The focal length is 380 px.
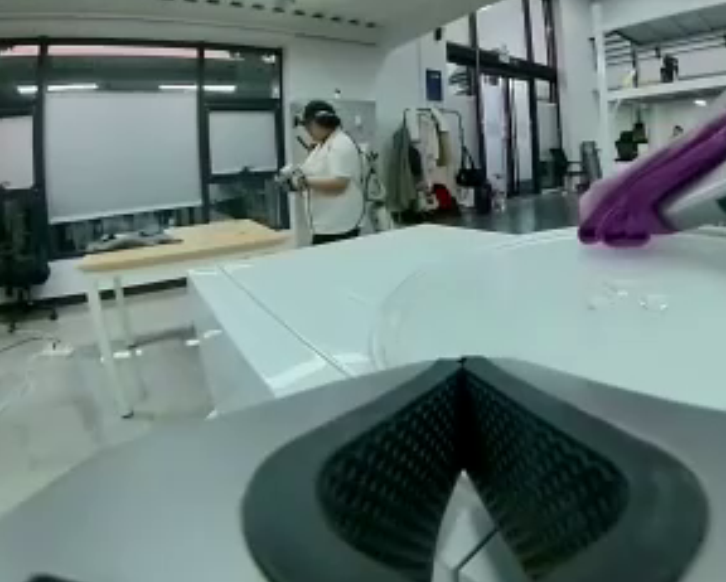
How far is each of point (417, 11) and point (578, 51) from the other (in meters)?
2.964

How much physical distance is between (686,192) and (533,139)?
5962 millimetres

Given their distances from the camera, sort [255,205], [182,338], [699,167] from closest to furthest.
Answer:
[699,167] < [182,338] < [255,205]

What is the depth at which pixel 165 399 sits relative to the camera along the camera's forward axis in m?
2.161

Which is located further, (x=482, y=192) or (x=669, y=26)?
(x=482, y=192)

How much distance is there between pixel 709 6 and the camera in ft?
3.460

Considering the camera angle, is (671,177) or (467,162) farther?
(467,162)

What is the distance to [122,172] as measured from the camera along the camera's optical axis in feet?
12.194

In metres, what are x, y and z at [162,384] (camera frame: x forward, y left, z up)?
(2.313, 1.188, -0.586)

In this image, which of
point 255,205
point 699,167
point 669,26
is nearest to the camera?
point 699,167

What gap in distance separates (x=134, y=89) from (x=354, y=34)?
8.582 ft

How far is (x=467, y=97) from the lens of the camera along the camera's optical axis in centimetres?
485.4

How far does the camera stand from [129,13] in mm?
3005

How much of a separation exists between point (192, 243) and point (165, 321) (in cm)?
142.5

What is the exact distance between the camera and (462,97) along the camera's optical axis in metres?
4.832

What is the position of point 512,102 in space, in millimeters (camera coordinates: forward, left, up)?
(4799, -2161, 2745)

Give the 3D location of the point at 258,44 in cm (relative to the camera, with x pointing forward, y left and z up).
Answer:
(382.3, 134.7, 272.9)

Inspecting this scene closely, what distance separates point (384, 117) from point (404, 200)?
1154mm

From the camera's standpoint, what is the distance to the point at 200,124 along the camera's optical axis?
3.929m

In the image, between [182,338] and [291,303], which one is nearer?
[291,303]

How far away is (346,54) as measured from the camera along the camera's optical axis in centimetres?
418.8

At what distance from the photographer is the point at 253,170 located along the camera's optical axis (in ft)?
14.283

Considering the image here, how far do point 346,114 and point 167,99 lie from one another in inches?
77.91
